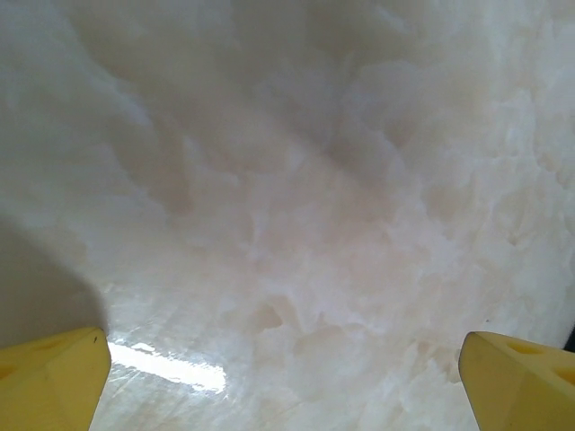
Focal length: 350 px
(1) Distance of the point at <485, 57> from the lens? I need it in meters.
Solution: Around 0.139 m.
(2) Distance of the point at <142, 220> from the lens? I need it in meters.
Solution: Around 0.095 m.
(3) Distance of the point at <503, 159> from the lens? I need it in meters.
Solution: Around 0.163 m.
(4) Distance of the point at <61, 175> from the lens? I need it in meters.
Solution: Around 0.084 m.
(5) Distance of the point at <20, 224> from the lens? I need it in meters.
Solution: Around 0.082 m.
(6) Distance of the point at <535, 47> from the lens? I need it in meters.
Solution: Around 0.152 m.
